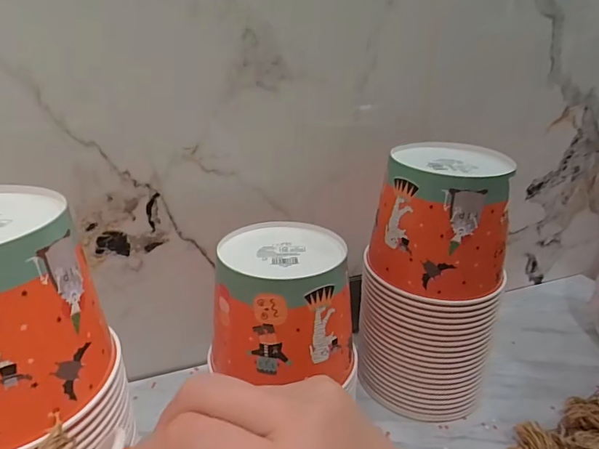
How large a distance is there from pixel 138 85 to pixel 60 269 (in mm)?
246

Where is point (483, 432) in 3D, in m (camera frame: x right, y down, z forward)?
(0.215, 0.244, 0.504)

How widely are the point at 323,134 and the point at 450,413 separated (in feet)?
1.218

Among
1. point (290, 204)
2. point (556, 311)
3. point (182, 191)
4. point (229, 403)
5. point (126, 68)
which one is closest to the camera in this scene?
point (229, 403)

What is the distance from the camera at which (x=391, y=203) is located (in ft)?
1.520

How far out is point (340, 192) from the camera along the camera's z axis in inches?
23.04

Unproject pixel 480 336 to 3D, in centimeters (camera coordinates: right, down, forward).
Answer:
(20.2, 12.5, 48.1)

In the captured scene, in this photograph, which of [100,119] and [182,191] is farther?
[182,191]

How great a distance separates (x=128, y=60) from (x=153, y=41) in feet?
0.107

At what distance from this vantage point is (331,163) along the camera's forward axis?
0.566 m

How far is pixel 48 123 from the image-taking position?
44.0 cm

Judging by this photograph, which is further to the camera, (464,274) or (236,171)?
(236,171)

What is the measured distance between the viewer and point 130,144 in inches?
18.60

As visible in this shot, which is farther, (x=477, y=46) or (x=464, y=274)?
(x=477, y=46)

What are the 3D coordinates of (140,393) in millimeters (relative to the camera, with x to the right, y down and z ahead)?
(-205, 218, 555)

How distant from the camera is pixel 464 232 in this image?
16.81 inches

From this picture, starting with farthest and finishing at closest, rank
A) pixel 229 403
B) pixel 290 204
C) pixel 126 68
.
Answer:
pixel 290 204
pixel 126 68
pixel 229 403

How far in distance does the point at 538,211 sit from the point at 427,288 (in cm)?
39.7

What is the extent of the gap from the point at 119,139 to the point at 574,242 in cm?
84.2

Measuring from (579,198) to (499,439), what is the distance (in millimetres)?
490

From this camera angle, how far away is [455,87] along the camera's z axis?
0.791 metres

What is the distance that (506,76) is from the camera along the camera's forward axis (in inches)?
27.53

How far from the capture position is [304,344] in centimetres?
39.7
